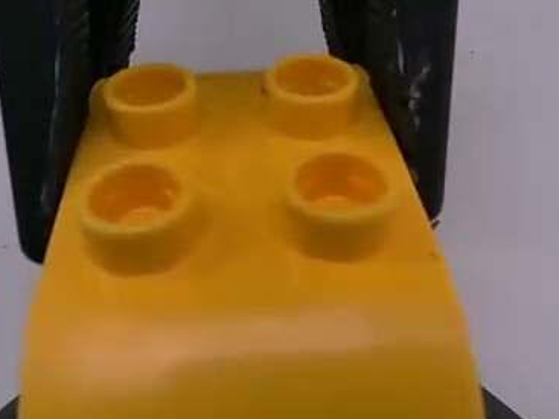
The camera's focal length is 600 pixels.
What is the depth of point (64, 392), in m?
0.04
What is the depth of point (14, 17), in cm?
5.9
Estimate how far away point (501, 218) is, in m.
0.13
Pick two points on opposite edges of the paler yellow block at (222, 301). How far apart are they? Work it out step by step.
Real span ≈ 3.6 cm
Edge pixels: (34, 301), (456, 301)
Span in the image = 456 − 34 = 422 px
